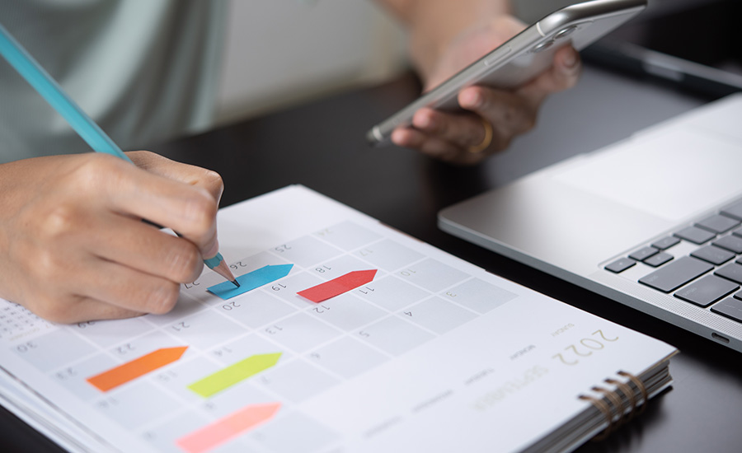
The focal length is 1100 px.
Estimate the camera's range to the blue arrow sticky note at pixel 251,281.
Roughly 19.3 inches.
Give the depth of the spiral wire binding at pixel 617,403 relative to the camera.
Roughly 16.6 inches.
Depth reading at the red arrow sticky note at pixel 338,286?
Roughly 19.2 inches.
Need depth of the orange arrow sticky note at pixel 136,368 from the camera.
Roughly 16.9 inches.
What's the z-distance of the surface at 420,191 from the camera?
Roughly 24.8 inches.
